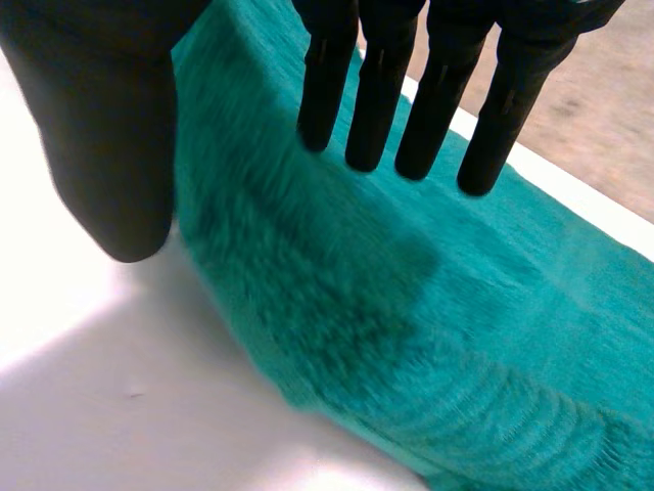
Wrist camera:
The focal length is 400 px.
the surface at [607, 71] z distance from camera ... 51.4 cm
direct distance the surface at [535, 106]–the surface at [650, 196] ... 19.2 cm
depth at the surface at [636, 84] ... 50.4 cm
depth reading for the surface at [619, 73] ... 50.8 cm
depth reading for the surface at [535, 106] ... 56.7 cm
